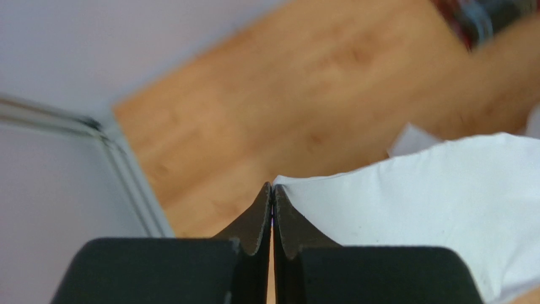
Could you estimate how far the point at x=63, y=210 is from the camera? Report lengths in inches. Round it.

Looks like 15 in.

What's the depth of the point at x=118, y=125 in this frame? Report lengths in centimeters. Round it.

49 cm, roughly.

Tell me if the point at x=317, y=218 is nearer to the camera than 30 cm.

yes

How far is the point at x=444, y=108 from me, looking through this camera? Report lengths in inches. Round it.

17 in.

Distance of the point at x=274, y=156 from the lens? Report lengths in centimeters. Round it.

Its depth is about 46 cm.

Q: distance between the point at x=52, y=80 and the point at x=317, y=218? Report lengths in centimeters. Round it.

Roughly 45 cm.

